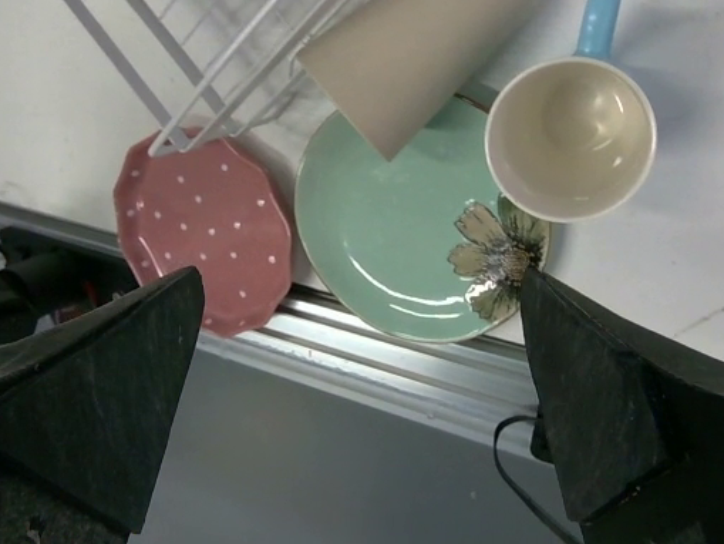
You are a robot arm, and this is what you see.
between the pink dotted scalloped plate @ (204, 210) and the beige cup @ (397, 59), the one farther from the fingertips is the pink dotted scalloped plate.
camera-frame move from the light-blue cup @ (571, 138) to the beige cup @ (397, 59): 0.12 meters to the left, 0.04 meters up and 0.06 meters back
